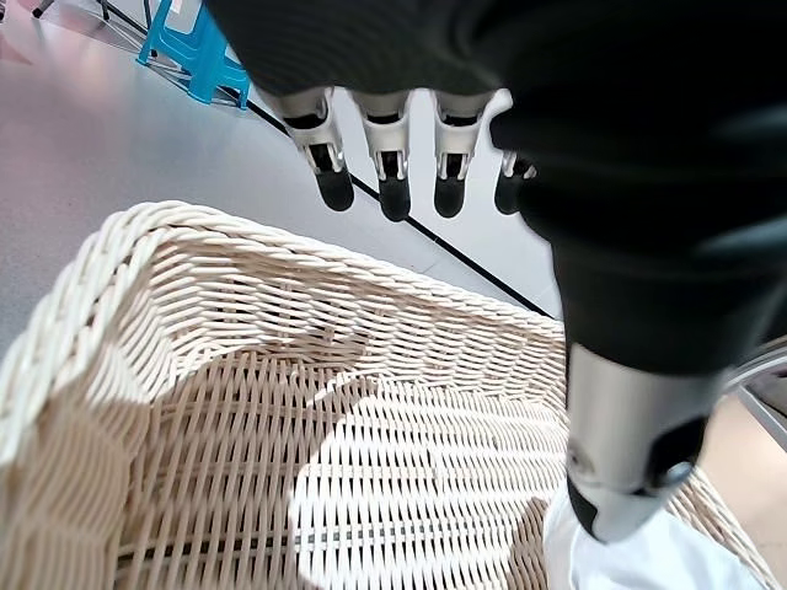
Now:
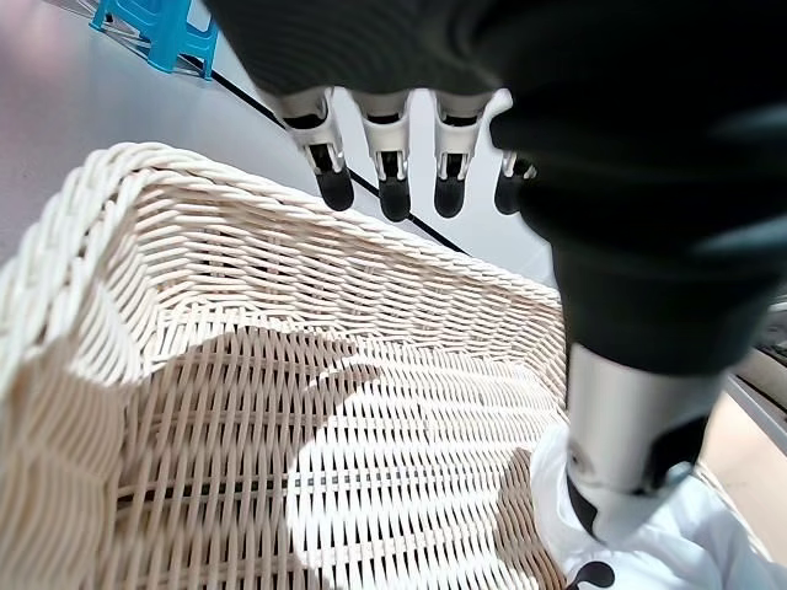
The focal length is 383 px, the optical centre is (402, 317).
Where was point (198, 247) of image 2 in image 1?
[212, 296]
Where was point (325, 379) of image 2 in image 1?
[332, 424]
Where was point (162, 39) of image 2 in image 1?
[202, 72]
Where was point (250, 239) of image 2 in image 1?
[262, 286]
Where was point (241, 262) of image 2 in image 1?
[254, 308]
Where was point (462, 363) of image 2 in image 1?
[476, 403]
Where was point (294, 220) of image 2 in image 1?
[305, 268]
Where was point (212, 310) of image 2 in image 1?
[224, 355]
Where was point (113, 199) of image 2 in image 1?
[126, 262]
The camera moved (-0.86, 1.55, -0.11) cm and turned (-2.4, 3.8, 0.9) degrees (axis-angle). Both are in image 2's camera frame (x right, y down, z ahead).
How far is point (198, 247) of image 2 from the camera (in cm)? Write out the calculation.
In image 1: (212, 296)
Lens distortion: small
Corrected for the turn = (212, 296) rotated by (2.4, -3.8, -0.9) degrees = (178, 282)
Parallax in y = 282 - 247 = 35 px
Pixels from centre = 282 - 317 = -35 px
Depth = (focal length × move down - pixels from centre × move ahead) / parallax = (383 × 1.55 - (-35) × (-0.11)) / 35 = (593.65 - 3.85) / 35 = 589.8 / 35 = 16.9 cm
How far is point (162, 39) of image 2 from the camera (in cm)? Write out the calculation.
In image 1: (202, 72)
Lens distortion: small
Corrected for the turn = (202, 72) rotated by (2.4, -3.8, -0.9) degrees = (158, 42)
Parallax in x = 158 - 162 = -4 px, too small to triangulate
Depth ≈ 120.9 cm
